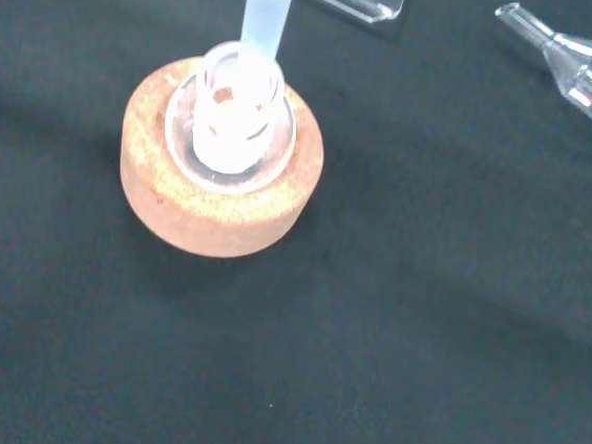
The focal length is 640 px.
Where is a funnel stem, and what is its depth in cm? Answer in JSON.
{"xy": [512, 14], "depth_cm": 38.0}
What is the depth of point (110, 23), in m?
0.292
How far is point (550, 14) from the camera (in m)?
0.408
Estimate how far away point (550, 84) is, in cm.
37.7
